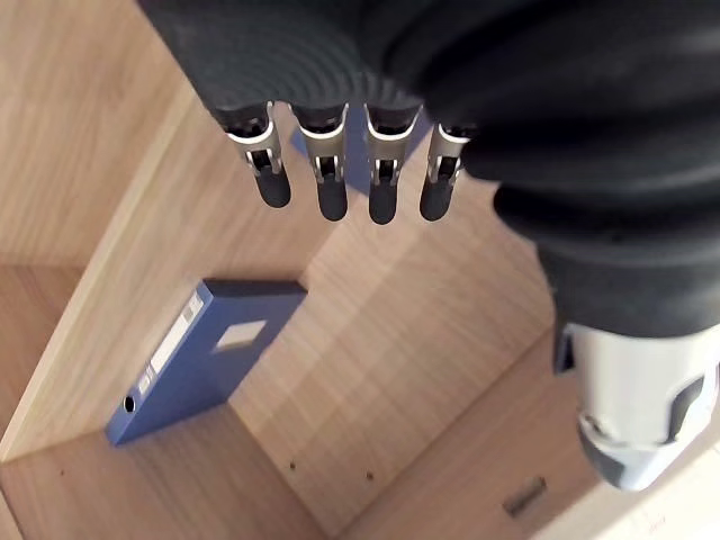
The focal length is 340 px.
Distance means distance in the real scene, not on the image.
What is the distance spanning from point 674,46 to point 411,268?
0.510 metres

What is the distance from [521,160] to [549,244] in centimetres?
1.5

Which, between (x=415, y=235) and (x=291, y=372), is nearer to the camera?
(x=415, y=235)

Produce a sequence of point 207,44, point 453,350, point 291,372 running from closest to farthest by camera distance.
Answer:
point 207,44
point 453,350
point 291,372

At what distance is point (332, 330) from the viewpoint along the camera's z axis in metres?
0.582

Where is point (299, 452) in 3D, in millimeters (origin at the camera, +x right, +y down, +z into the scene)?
(-125, 306, 602)

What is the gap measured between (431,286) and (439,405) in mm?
184

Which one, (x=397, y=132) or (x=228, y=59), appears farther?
(x=397, y=132)

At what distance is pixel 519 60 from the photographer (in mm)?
41

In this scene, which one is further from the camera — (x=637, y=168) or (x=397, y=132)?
(x=397, y=132)

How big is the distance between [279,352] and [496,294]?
38.4 cm

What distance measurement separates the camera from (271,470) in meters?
0.588

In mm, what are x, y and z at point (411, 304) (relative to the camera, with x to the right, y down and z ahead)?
(65, 39, 538)

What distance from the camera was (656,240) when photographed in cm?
4.3

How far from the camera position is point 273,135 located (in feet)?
0.433

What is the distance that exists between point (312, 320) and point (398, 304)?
0.159 m

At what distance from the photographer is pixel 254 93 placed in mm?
75

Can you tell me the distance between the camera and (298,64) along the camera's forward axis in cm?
6.3

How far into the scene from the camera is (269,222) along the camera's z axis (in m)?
0.452

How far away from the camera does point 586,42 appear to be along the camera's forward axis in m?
0.035

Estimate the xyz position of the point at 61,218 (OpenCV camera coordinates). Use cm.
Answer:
(-54.7, -10.8, 60.0)

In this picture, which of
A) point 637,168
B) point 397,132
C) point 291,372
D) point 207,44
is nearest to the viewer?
point 637,168

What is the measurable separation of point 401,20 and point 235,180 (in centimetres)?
36.1
